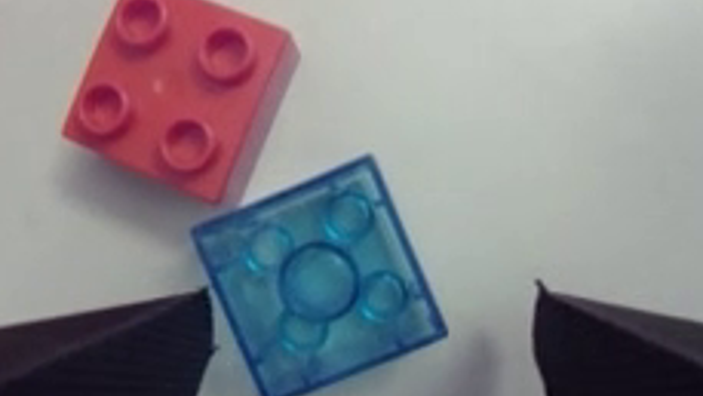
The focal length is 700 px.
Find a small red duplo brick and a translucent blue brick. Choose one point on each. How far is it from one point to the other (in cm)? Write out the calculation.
Small red duplo brick: at (191, 66), depth ≈ 11.3 cm
Translucent blue brick: at (308, 256), depth ≈ 10.9 cm
Difference in the image plane ≈ 3.7 cm
Depth difference = 11.3 - 10.9 = 0.4 cm
Straight-line distance = sqrt(difference in the image plane^2 + depth difference^2) = sqrt(3.7^2 + 0.4^2) = 3.7 cm
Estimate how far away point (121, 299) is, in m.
0.128
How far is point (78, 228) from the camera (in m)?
0.129
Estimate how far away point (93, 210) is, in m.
0.130
